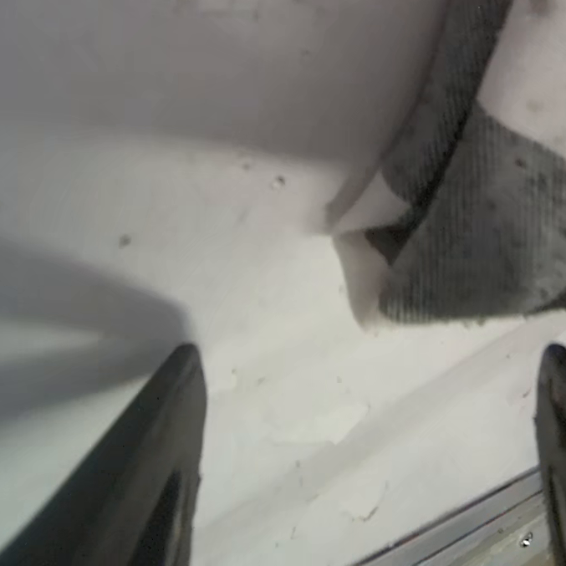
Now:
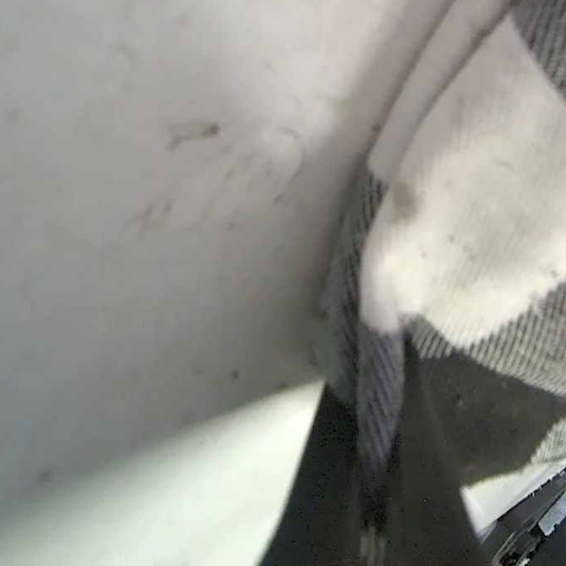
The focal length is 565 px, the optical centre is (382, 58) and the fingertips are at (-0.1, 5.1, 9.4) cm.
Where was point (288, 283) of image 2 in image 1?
[320, 91]
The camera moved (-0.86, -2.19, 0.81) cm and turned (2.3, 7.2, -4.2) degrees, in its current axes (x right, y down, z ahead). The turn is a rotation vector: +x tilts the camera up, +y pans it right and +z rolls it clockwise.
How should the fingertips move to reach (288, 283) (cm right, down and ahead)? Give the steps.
Same point in image 1: (320, 91)
Lens distortion: small
With the camera's turn undone = (320, 91) rotated by (-2.3, -7.2, 4.2) degrees = (243, 107)
Parallax in y = 107 − 283 = -176 px
Pixels from centre = 107 − 58 = 49 px
Depth = (focal length × move down − pixels from centre × move ahead) / parallax = (565 × (-2.19) − 49 × 0.81) / (-176) = (-1237.35 − 39.69) / (-176) = -1277.04 / (-176) = 7.3 cm
Right of the camera ≈ -1.2 cm
Down from the camera ≈ 2.7 cm
From the fingertips = (right, down, depth) − fingertips = (-1.2, 2.7, 7.3) − (-0.1, 5.1, 9.4) = (-1.1, -2.4, -2.1) cm
Between the fingers? no
